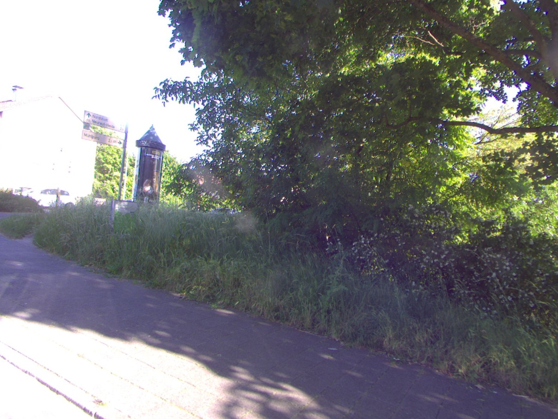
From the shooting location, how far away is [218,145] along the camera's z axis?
10.9 meters

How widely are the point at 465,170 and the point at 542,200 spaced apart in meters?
23.4

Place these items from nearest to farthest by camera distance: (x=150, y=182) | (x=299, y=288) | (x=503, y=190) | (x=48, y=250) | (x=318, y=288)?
(x=318, y=288) < (x=299, y=288) < (x=48, y=250) < (x=503, y=190) < (x=150, y=182)

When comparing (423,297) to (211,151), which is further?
(211,151)

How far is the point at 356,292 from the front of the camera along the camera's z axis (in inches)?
219

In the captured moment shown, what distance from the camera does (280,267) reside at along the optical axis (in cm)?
663

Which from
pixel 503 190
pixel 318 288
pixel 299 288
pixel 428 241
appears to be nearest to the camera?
pixel 318 288

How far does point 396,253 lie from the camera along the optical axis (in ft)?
24.1

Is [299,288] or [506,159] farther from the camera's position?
[506,159]

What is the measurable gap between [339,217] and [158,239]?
12.3 feet

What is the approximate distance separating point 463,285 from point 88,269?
736 centimetres

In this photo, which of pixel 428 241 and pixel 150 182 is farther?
pixel 150 182

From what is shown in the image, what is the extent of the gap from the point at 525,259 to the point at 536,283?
1.39 ft

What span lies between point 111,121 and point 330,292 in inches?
252

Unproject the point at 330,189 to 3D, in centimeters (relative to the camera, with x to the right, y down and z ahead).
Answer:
(103, -37, 734)

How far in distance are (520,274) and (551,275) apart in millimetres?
471

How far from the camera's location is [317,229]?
9.06 meters

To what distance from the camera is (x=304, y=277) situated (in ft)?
19.2

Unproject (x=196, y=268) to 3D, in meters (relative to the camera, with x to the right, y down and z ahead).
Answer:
(-1.46, 1.02, 6.61)

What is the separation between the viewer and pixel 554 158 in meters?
6.68

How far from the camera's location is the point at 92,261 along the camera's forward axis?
762 centimetres

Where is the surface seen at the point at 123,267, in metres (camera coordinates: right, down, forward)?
(-2.93, 1.05, 7.02)

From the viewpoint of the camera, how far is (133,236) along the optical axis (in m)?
7.26
